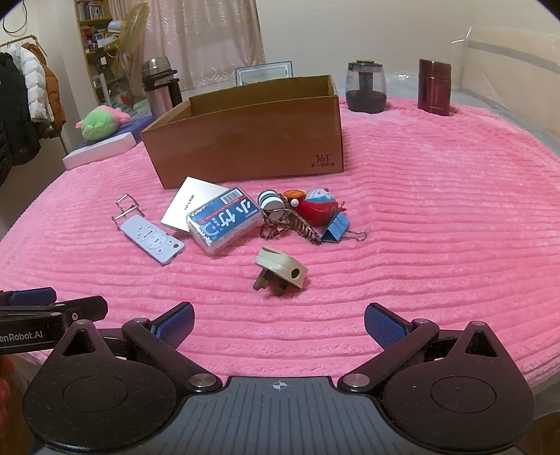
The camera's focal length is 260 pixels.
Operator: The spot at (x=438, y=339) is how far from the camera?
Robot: approximately 3 in
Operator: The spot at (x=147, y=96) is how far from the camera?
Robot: approximately 28 in
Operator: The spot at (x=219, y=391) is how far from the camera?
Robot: approximately 2 in
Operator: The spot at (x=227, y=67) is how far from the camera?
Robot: approximately 72 in
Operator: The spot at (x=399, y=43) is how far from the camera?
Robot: approximately 41 in
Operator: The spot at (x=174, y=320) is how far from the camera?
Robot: approximately 4 in
